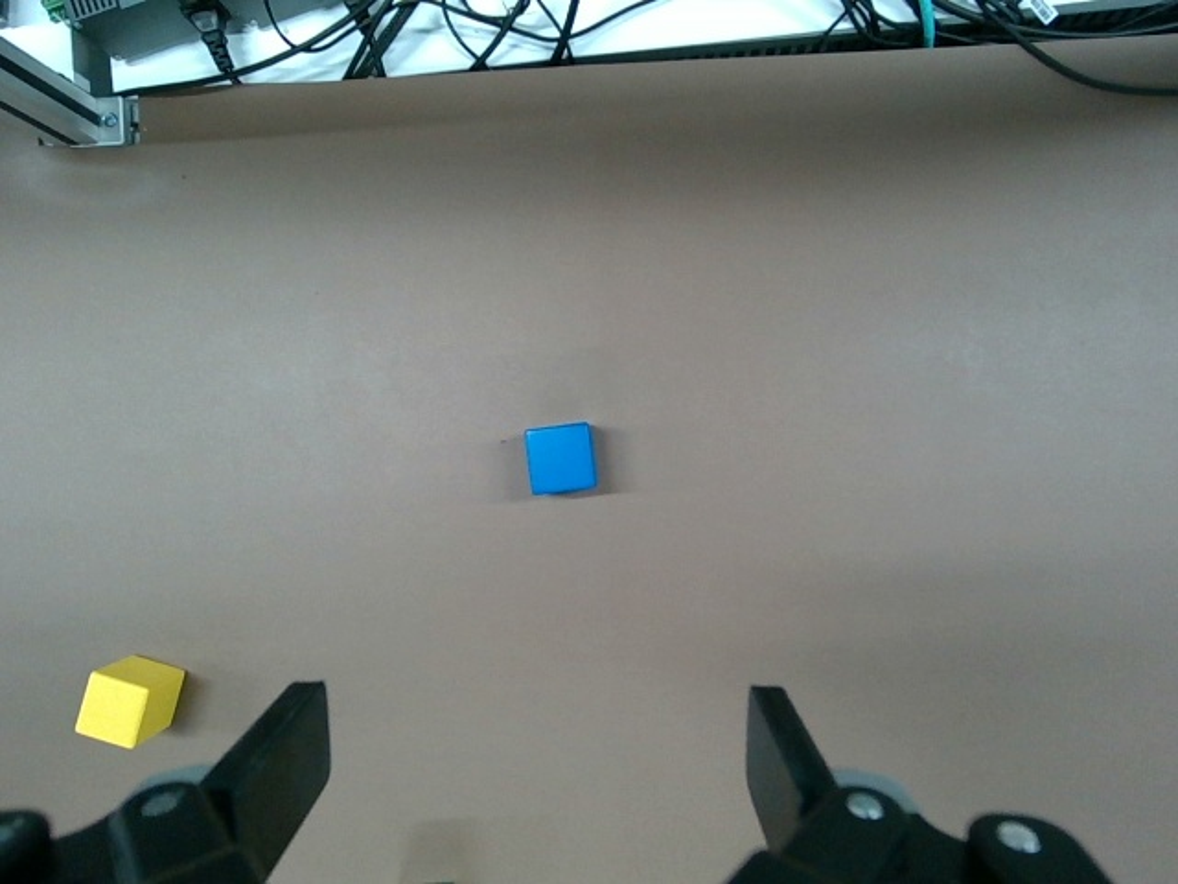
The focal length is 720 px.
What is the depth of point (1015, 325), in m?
0.57
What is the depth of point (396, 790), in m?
0.59
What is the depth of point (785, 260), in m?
0.58
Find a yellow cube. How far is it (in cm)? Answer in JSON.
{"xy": [129, 704], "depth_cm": 54.9}
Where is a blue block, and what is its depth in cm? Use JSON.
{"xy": [562, 465], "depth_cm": 53.7}
